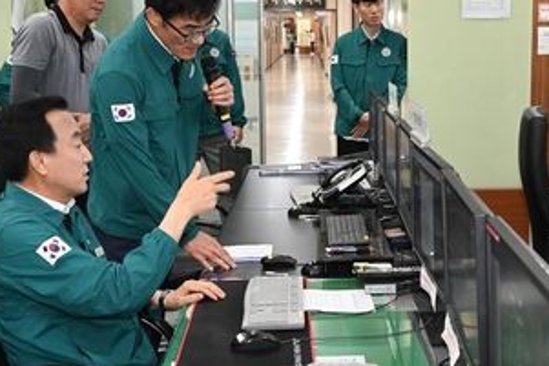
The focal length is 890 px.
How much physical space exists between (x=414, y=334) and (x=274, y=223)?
140cm

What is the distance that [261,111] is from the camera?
7022 millimetres

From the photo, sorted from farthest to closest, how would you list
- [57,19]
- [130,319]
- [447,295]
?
[57,19] > [130,319] > [447,295]

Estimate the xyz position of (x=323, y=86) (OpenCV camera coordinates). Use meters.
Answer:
(1.11, -2.16, 19.85)

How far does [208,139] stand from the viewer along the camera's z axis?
15.7ft

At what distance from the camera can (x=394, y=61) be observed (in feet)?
18.0

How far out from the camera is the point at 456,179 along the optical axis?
6.22ft

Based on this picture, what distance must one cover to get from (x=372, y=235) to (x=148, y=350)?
0.99 meters

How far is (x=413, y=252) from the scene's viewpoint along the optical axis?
284 centimetres

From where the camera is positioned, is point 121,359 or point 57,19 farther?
point 57,19

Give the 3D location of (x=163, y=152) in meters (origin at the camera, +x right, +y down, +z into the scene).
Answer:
(-0.36, -0.10, 2.96)

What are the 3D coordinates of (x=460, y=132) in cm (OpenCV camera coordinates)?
(123, -34, 582)

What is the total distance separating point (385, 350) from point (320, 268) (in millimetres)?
692

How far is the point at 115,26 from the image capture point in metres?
6.88

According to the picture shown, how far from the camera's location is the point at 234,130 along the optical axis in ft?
16.6

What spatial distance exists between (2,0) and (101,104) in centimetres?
327

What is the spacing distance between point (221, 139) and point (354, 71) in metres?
1.10

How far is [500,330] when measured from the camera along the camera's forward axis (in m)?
1.46

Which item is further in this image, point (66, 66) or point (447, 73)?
point (447, 73)

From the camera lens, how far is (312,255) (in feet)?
9.68

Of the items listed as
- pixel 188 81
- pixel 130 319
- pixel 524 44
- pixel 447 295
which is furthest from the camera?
pixel 524 44

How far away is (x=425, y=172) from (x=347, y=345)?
494mm

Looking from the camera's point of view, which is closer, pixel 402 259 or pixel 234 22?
pixel 402 259
